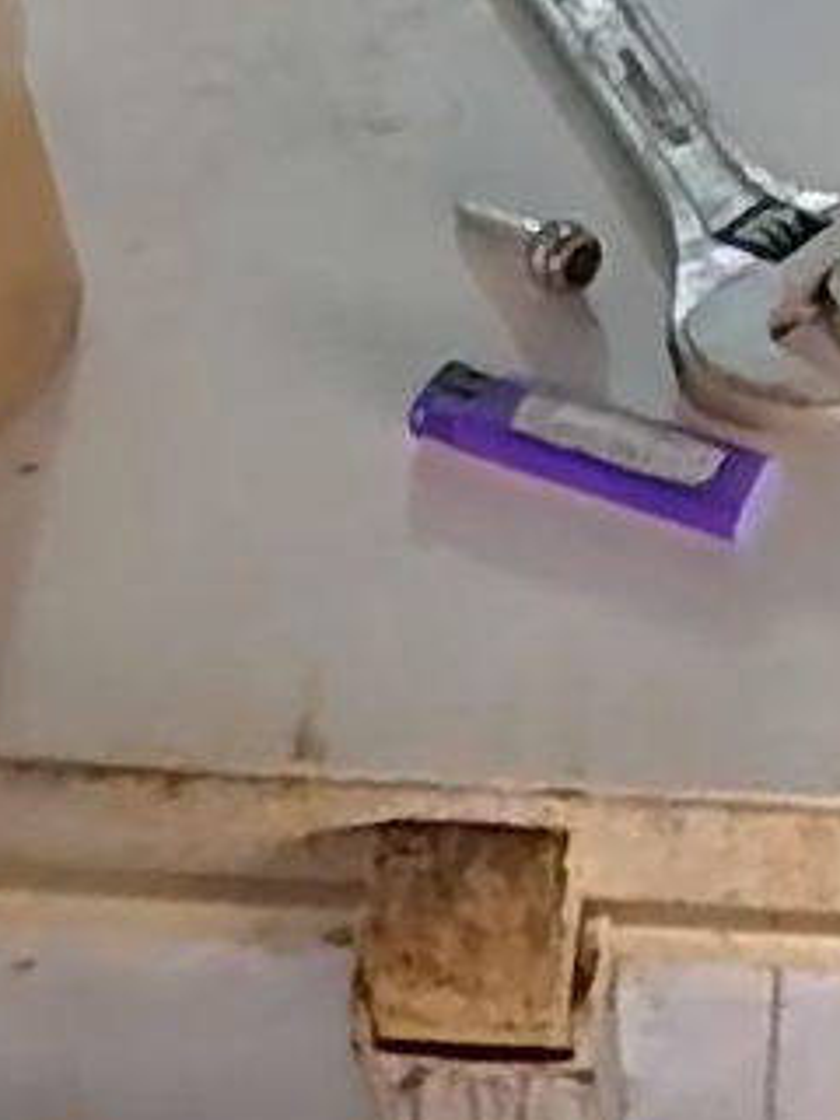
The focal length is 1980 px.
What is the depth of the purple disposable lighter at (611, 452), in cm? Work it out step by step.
Endpoints: (416, 395), (765, 504)
Actual size ≈ 7.6 cm
Size in pixels = √((765 - 416)² + (504 - 395)²) = 366 px
Depth = focal length × actual size / size in pixels = 1980 × 7.6 / 366 = 41.1 cm
